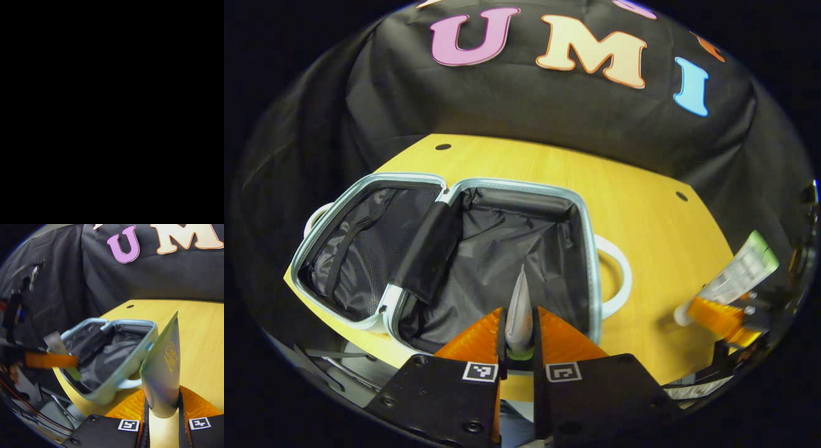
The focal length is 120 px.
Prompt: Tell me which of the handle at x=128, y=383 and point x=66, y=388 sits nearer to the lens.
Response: In the comparison between the handle at x=128, y=383 and point x=66, y=388, the closer to the camera is the handle at x=128, y=383.

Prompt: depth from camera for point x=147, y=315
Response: Point x=147, y=315 lies at roughly 60.2 cm from the camera.

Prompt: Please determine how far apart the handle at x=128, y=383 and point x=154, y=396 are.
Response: The vector from the handle at x=128, y=383 to point x=154, y=396 has a length of 20.6 cm.

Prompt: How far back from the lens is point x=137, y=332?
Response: The distance from the camera to point x=137, y=332 is 43.1 cm.

